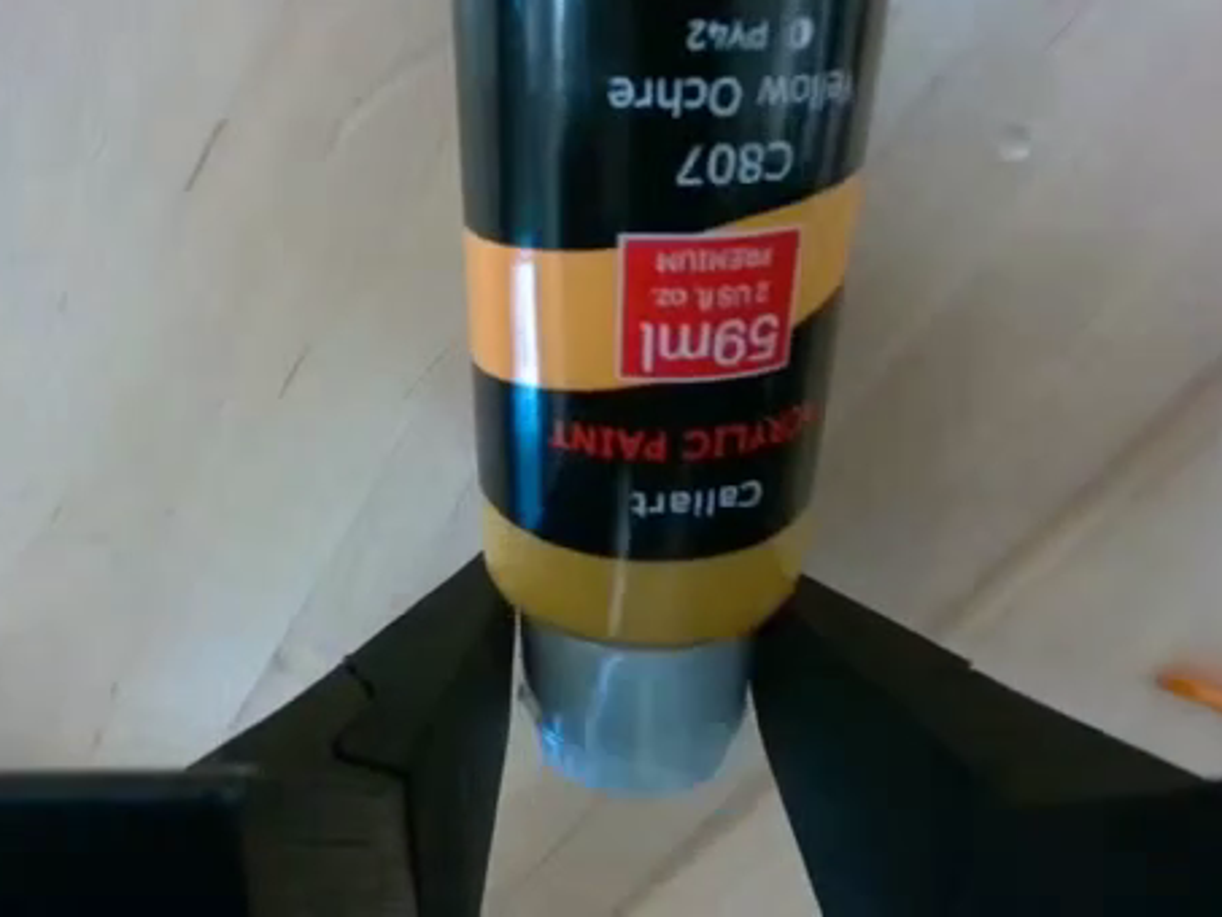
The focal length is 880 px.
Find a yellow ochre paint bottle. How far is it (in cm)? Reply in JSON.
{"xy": [664, 63], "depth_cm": 5.6}
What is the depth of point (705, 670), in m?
0.084
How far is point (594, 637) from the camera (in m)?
0.081
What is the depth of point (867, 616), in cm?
8.7
